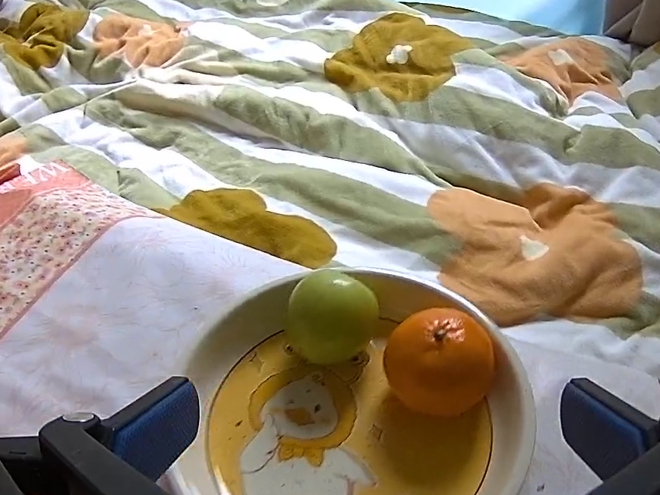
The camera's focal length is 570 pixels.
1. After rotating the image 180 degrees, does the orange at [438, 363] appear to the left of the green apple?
yes
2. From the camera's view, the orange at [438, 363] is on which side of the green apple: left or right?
right
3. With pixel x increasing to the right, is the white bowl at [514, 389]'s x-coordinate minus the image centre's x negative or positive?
positive
